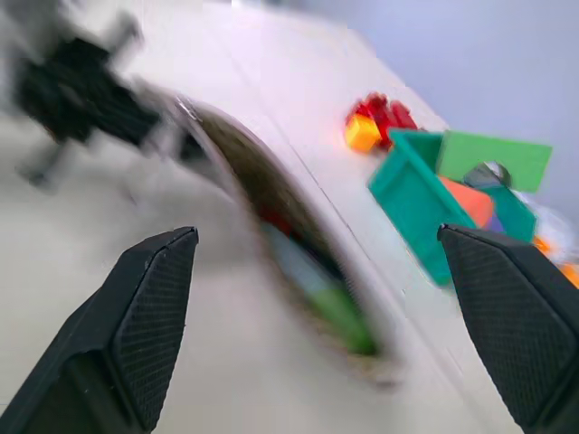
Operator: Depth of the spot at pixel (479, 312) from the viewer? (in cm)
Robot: Maybe 8.2cm.
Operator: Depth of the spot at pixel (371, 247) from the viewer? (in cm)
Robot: Maybe 37.9cm.
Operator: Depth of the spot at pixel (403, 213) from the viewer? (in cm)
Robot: Maybe 40.0cm.
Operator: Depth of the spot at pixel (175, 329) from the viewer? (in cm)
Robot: Maybe 8.2cm.
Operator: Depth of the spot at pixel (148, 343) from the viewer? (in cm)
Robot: Maybe 6.7cm.
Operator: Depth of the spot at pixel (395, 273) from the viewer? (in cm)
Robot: Maybe 36.4cm.
